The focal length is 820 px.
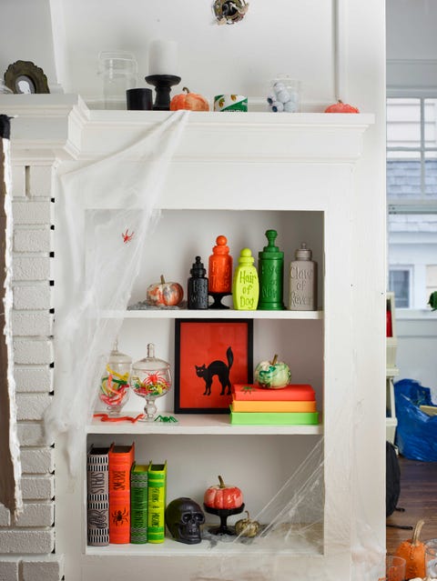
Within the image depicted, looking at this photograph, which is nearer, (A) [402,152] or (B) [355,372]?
(B) [355,372]

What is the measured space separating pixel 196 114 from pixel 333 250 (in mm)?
596

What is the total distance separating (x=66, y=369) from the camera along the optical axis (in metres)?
2.47

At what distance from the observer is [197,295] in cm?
260

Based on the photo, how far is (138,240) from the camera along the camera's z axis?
2426mm

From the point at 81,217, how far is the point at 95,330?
0.35 meters

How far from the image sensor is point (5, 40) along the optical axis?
2.52 metres

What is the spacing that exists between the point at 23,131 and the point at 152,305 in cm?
68

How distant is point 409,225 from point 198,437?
9.53 ft

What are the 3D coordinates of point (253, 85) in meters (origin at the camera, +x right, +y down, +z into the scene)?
(0.12, -0.67, 2.69)

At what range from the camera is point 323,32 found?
2.68 meters

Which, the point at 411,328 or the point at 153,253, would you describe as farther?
the point at 411,328

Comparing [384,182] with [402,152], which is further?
[402,152]

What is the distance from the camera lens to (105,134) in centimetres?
250

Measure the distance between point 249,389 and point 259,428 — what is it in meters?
0.13

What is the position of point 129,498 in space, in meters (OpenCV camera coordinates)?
(-0.29, 0.67, 2.64)

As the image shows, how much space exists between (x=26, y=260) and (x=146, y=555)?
39.2 inches

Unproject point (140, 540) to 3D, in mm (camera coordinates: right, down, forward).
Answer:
(-250, 805, 2629)

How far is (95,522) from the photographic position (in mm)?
2594

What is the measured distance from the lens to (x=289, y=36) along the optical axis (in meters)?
2.69

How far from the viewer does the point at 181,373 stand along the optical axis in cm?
277
